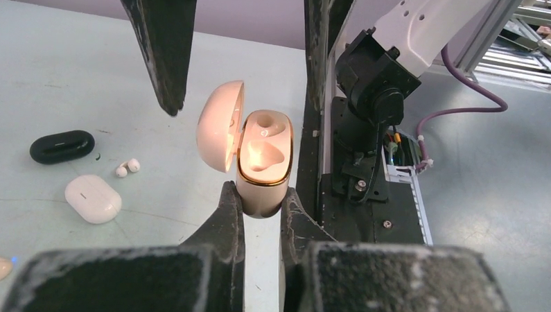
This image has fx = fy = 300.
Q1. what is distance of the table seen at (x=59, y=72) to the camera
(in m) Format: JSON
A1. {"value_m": 0.475}

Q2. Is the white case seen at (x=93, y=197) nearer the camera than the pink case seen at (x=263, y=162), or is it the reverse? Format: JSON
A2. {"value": "pink case"}

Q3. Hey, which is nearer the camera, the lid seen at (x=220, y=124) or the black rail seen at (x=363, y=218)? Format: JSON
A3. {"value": "lid"}

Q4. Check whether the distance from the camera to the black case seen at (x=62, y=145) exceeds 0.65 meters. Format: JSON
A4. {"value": false}

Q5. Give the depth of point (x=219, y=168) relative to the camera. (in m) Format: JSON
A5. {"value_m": 0.113}

